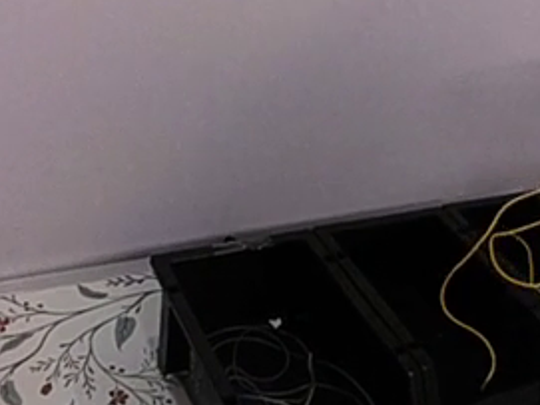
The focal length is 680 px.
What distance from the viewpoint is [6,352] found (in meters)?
0.45

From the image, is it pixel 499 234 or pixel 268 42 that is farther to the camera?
pixel 499 234

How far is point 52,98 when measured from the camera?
45.9 cm

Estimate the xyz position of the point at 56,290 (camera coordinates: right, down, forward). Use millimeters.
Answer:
(-164, 65, 502)

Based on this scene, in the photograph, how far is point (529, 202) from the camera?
0.57 metres

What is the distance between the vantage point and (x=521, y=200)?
569 millimetres

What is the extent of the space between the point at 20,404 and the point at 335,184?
1.127 feet

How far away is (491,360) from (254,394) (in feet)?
0.61

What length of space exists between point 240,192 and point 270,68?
116 millimetres

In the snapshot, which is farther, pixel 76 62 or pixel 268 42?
pixel 268 42

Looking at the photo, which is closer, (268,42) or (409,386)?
(409,386)

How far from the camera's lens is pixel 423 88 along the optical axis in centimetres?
60.1

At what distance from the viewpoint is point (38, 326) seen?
47.1 cm

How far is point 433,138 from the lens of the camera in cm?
64.3

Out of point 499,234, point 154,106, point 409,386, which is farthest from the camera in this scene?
point 499,234

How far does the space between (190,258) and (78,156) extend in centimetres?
12.9

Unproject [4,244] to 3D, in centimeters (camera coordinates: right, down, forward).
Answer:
(-21.0, 3.1, 51.1)

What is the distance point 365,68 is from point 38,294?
1.049 feet

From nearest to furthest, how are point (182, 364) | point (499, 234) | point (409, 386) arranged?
point (409, 386)
point (182, 364)
point (499, 234)

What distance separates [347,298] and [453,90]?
0.28 meters

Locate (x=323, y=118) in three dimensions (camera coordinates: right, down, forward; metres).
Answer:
(0.045, -0.071, 0.573)

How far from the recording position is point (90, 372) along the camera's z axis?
44.5 cm

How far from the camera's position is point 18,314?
1.562ft
